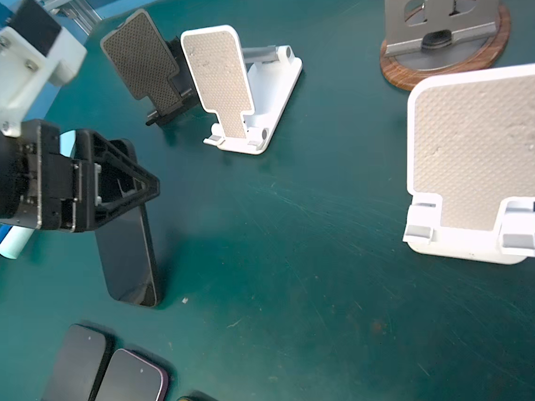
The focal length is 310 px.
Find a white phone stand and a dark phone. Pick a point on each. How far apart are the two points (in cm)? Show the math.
White phone stand: at (246, 98), depth ~ 28.4 cm
Dark phone: at (131, 394), depth ~ 27.5 cm
Gap in the image plane ~ 26.6 cm
Depth gap = 28.4 - 27.5 = 0.9 cm
Straight-line distance = sqrt(gap in the image plane**2 + depth gap**2) = sqrt(26.6**2 + 0.9**2) = 26.6 cm
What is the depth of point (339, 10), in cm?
33.9
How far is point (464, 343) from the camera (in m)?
0.185
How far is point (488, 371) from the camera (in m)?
0.176
